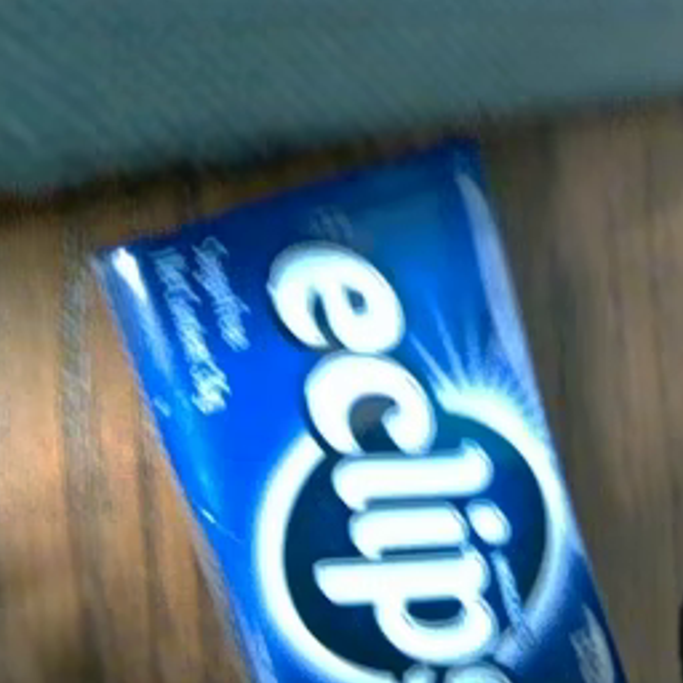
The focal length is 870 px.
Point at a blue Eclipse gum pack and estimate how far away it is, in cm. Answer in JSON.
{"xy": [316, 310], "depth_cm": 8.1}
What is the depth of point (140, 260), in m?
0.08
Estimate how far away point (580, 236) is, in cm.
10.8
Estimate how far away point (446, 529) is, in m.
0.08
